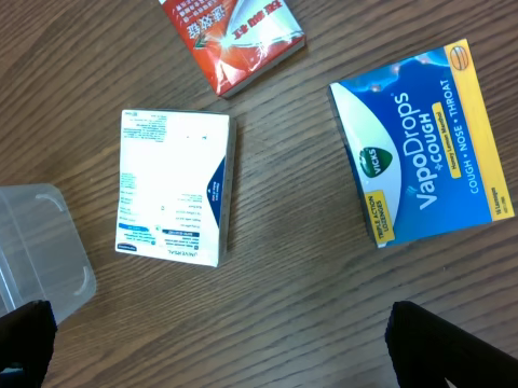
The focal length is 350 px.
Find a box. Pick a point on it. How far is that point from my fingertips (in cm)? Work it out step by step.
Where the fingertips would meet: pixel (215, 320), depth ≈ 9.5 cm
Box: pixel (419, 139), depth ≈ 21.6 cm
Ahead = object depth − fingertip depth = 21.6 − 9.5 = 12.1 cm
Right of the fingertips ≈ 12.6 cm
Down from the fingertips ≈ -6.8 cm
Distance = √(ahead² + right² + down²) = √(12.1² + 12.6² + (-6.8)²) = 18.7 cm
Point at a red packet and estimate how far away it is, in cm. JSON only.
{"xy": [242, 33], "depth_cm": 23.4}
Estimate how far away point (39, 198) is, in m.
0.29
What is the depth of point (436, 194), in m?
0.22
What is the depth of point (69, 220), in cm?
31.4
